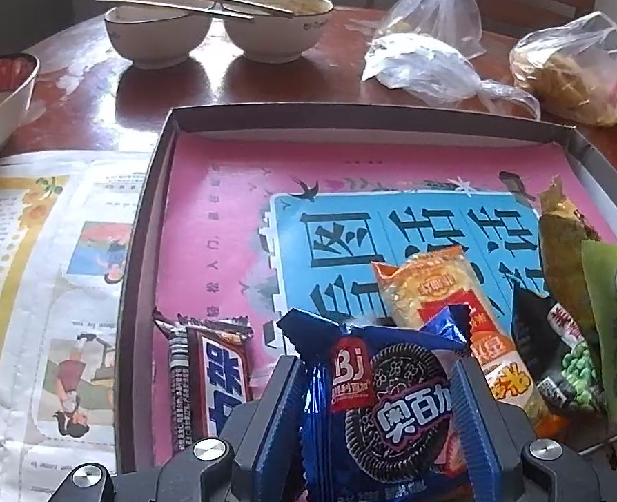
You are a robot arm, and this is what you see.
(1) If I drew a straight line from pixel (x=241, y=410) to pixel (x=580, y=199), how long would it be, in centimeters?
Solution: roughly 27.6 cm
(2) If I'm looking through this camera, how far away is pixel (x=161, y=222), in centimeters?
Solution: roughly 20.8 cm
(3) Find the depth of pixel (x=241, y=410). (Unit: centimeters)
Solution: roughly 9.4 cm
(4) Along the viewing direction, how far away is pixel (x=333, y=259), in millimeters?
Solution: roughly 209 mm
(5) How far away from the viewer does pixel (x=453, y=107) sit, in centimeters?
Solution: roughly 33.9 cm
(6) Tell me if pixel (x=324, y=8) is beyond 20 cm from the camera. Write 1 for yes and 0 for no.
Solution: 1
